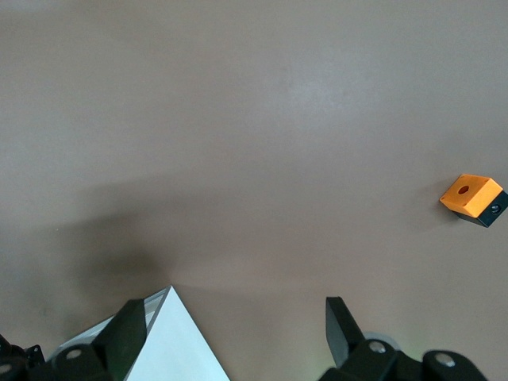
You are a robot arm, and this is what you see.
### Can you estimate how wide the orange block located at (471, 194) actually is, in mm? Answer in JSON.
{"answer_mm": 81}

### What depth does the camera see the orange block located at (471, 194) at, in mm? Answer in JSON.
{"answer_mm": 570}

